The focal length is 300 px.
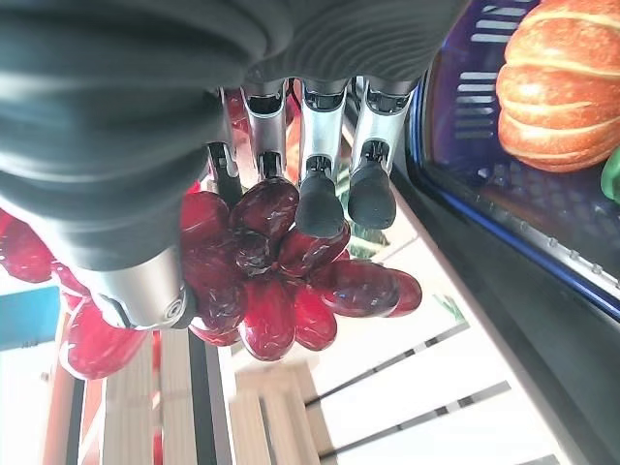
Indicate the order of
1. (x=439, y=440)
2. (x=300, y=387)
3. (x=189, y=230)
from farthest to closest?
1. (x=300, y=387)
2. (x=439, y=440)
3. (x=189, y=230)

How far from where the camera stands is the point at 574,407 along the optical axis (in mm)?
251

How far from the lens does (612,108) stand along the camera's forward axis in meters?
0.270

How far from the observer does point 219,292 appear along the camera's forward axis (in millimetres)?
95

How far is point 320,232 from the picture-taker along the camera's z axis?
0.109 metres

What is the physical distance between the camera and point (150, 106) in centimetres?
4.5

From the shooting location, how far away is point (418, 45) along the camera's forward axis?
2.75 inches

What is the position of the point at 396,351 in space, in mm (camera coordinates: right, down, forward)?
(159, 163, 479)

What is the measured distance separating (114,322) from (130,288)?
0.046 ft

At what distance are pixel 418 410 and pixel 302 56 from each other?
49.1cm

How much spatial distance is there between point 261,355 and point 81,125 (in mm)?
92

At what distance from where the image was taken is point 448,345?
432mm

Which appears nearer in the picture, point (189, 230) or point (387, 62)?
point (387, 62)

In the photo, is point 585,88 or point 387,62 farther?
point 585,88

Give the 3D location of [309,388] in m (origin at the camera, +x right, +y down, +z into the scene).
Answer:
(0.027, 0.256, 0.553)

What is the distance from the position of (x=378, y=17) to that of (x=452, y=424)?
47.8 cm

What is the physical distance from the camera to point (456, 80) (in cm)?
39.8
